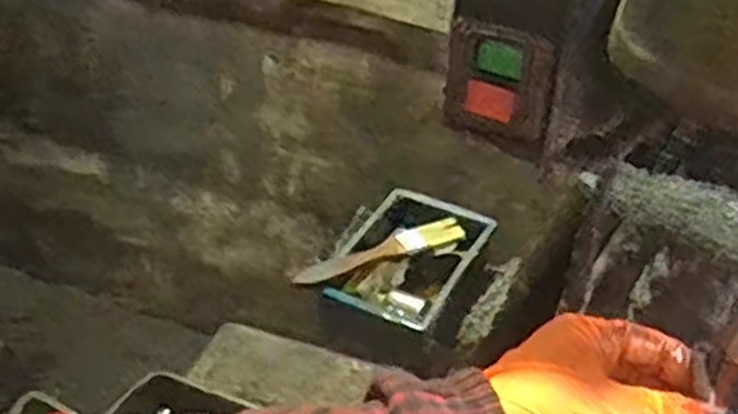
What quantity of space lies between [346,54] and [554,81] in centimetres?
109.3

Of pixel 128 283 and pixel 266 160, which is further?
pixel 128 283

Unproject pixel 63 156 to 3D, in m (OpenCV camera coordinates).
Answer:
(-0.679, -0.111, 1.945)

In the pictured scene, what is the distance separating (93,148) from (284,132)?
538 mm

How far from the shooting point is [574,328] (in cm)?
44.5

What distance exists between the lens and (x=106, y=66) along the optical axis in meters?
1.768

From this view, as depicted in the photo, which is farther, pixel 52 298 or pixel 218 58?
pixel 52 298

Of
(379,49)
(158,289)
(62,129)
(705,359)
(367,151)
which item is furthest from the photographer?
(158,289)

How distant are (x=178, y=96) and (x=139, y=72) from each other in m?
0.088

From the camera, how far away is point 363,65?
1.458 metres

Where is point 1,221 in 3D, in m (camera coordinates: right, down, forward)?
(-0.880, 0.035, 2.087)

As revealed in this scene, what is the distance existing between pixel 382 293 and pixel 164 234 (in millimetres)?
1368

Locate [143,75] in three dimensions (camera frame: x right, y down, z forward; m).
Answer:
(-0.454, -0.264, 1.769)

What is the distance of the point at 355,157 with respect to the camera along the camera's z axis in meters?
1.612

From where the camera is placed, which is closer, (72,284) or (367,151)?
(367,151)

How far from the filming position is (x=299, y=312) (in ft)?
6.604

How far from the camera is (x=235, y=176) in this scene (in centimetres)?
186.9

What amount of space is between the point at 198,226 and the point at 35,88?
1.452ft

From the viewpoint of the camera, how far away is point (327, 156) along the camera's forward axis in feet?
5.341

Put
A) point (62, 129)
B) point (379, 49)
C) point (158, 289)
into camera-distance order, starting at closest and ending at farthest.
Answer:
point (379, 49) → point (62, 129) → point (158, 289)

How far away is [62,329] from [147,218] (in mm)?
489

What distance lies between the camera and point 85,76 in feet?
5.924

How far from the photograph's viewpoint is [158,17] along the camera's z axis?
166.2 cm
